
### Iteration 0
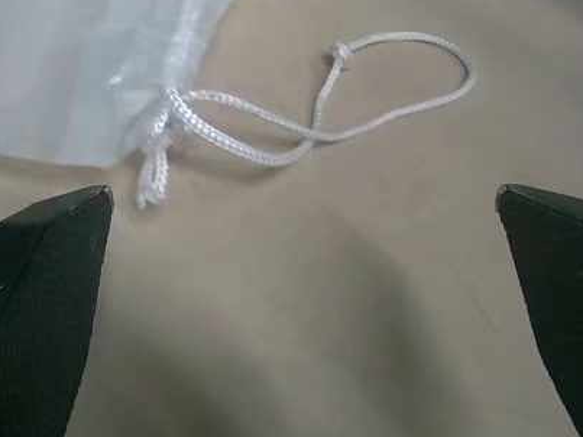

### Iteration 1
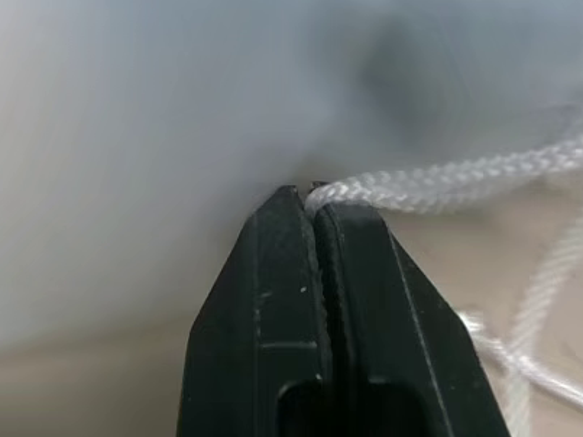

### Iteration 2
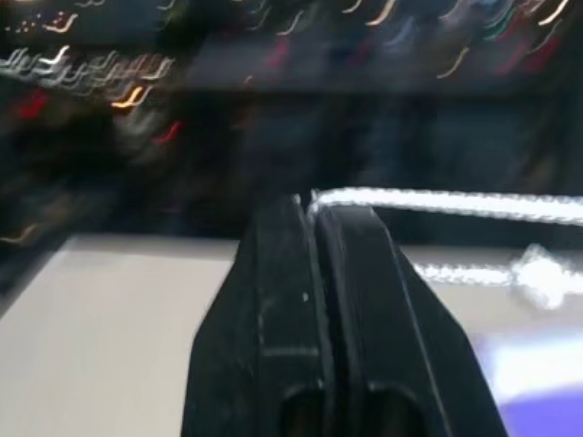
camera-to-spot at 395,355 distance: 6.4cm
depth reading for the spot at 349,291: 7.2cm
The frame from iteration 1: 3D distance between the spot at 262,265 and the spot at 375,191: 2.9cm
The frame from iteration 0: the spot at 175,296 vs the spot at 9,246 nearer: The spot at 9,246
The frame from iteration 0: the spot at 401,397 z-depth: 11.6cm
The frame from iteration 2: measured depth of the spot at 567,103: 95.8cm
